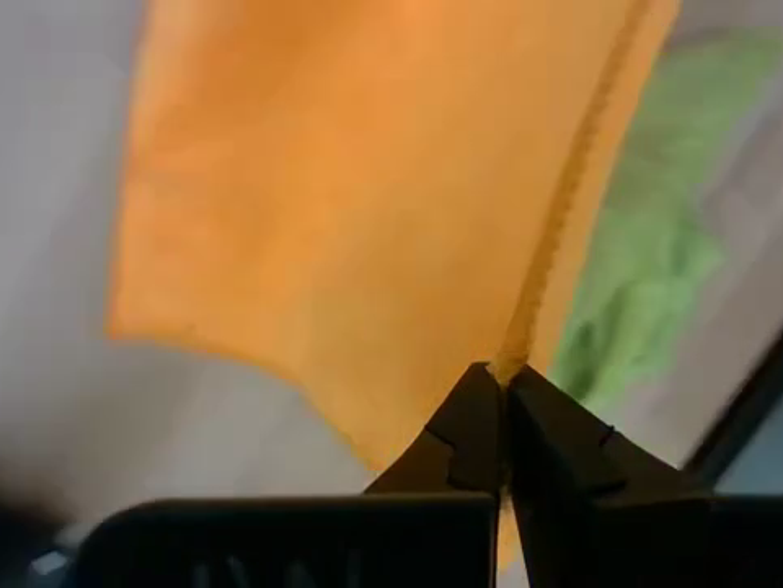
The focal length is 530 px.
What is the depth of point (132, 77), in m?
0.240
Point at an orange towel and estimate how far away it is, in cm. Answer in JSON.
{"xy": [353, 124], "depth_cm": 24.4}
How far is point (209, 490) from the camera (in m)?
0.293
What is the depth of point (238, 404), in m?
0.284
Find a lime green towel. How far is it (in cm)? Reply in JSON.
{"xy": [654, 255], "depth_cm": 26.2}
